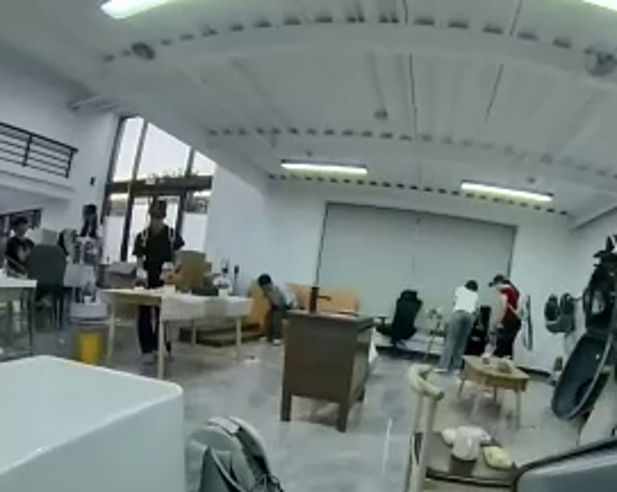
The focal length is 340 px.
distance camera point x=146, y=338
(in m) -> 3.45
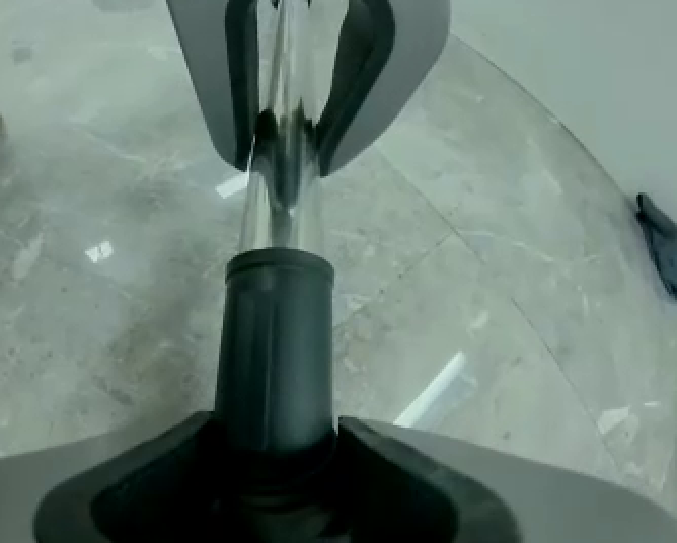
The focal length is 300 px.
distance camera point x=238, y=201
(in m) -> 0.20
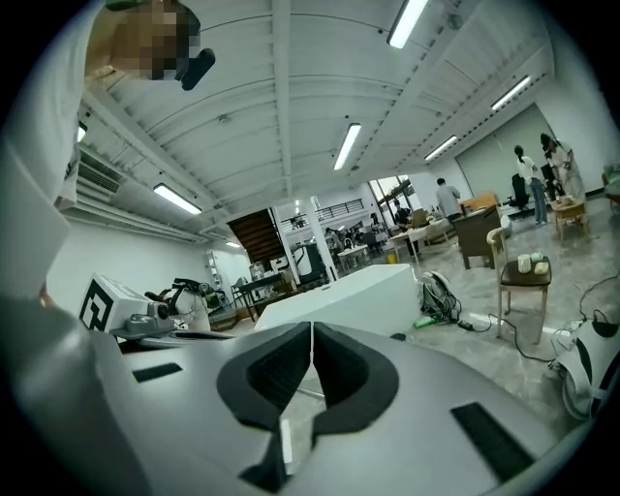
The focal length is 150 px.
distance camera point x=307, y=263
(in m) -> 4.04
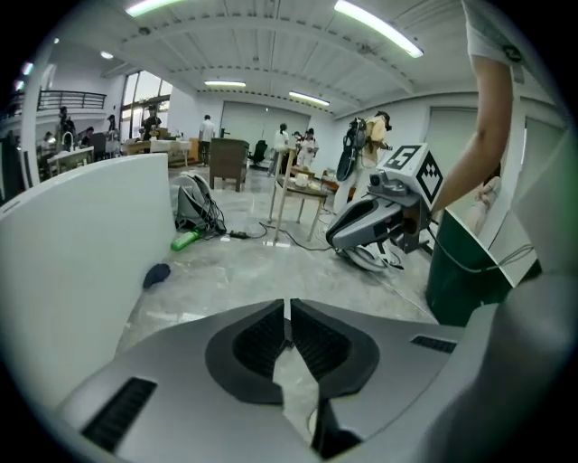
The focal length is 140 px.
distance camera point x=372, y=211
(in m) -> 0.17
